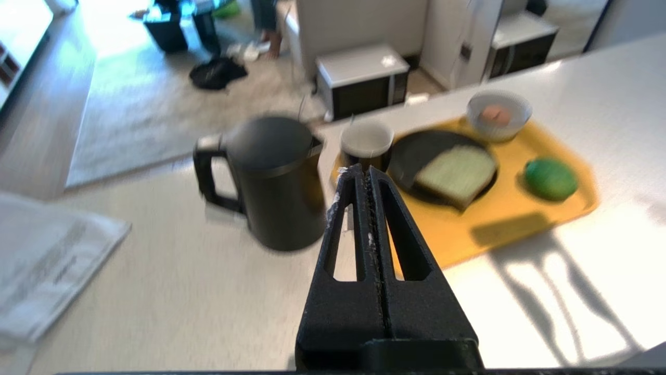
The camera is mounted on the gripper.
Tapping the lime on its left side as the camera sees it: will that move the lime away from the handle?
yes
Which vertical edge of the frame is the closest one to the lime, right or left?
right
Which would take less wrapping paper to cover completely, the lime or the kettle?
the lime
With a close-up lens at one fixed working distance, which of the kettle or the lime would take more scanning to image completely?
the kettle
